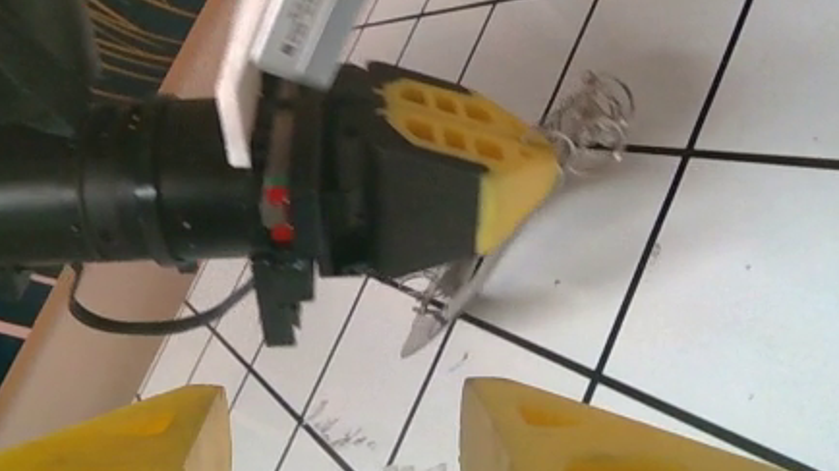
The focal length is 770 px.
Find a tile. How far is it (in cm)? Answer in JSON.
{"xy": [774, 296], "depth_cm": 25.8}
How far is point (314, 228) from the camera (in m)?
0.216
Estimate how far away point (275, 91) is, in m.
0.247
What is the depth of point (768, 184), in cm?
28.0
